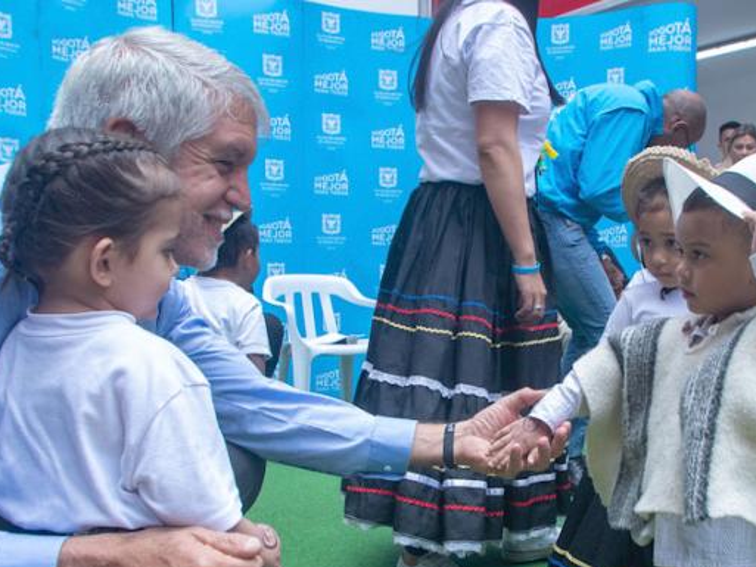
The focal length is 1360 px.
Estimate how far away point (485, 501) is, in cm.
275.6
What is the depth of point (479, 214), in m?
2.809
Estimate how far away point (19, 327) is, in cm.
168.7
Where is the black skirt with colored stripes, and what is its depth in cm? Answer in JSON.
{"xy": [453, 373], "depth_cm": 278.6}
